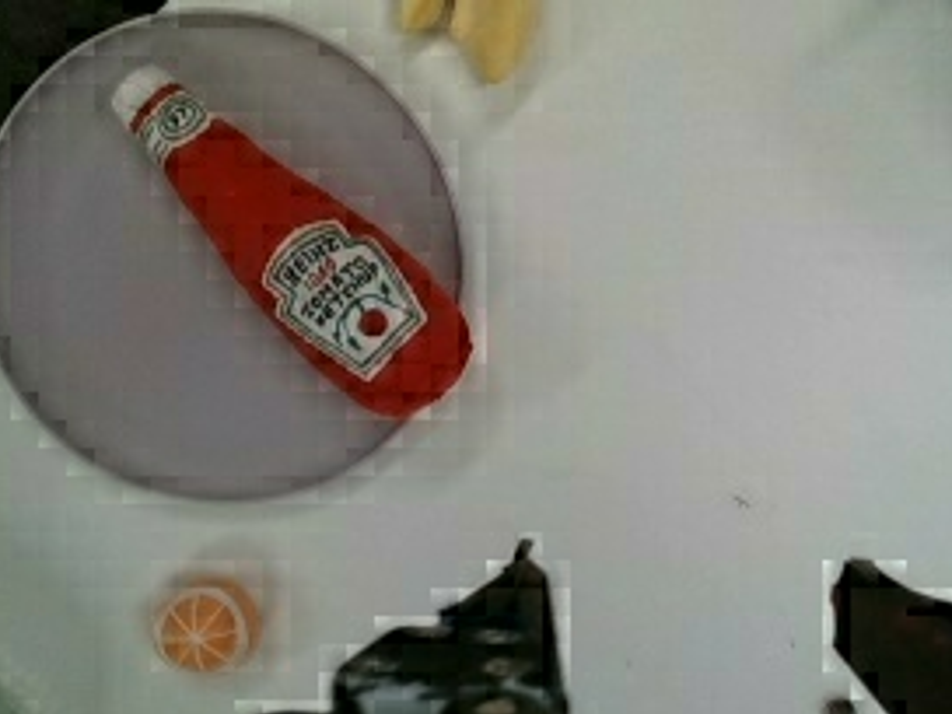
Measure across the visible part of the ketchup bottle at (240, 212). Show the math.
Physical size ≈ 22.8 cm
Opposite edges: (116, 113), (453, 382)
Size in the image = √((453 - 116)² + (382 - 113)²) = 431 px
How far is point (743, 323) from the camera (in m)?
0.578
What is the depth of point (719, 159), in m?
0.579
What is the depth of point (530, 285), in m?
0.576
